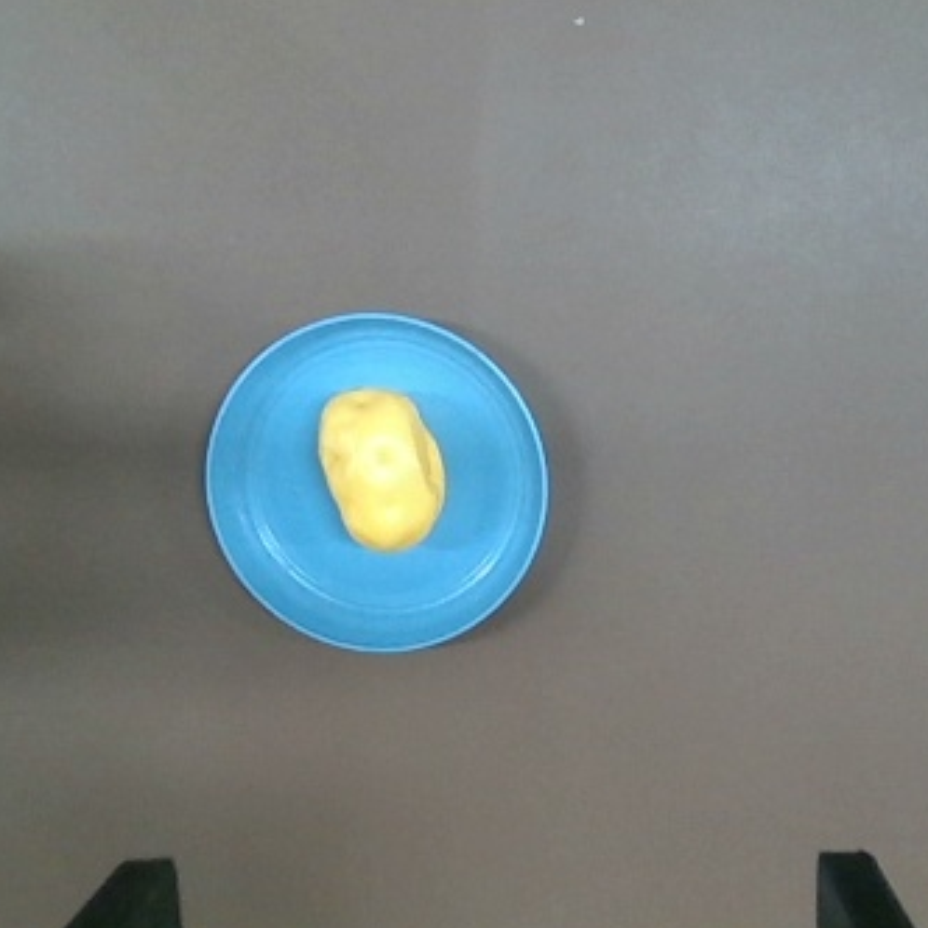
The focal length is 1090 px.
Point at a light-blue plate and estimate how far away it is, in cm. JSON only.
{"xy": [356, 599], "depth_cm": 64.7}
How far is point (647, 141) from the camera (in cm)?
60.5
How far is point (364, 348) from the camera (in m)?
0.621
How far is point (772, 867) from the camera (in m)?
0.678
